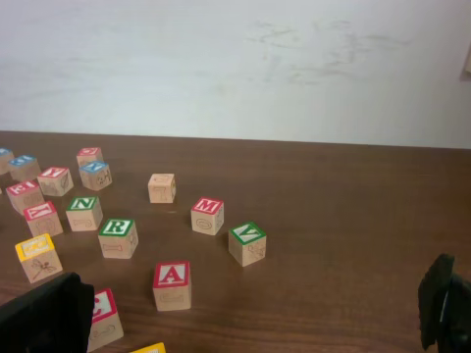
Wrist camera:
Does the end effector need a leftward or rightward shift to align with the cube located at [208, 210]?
left

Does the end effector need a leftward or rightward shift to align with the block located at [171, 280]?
left

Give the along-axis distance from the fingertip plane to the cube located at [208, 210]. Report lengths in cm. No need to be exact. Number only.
25

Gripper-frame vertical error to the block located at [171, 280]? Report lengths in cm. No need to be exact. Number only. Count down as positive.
13

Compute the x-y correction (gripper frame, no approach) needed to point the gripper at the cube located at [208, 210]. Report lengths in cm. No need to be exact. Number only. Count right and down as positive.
(-4, 12)

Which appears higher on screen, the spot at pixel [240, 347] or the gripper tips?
the gripper tips

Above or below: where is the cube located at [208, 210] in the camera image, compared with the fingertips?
above

